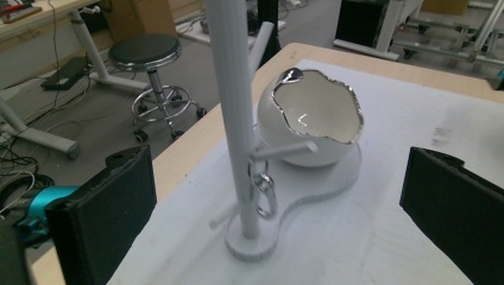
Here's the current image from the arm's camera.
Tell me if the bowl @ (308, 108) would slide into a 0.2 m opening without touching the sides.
Yes.
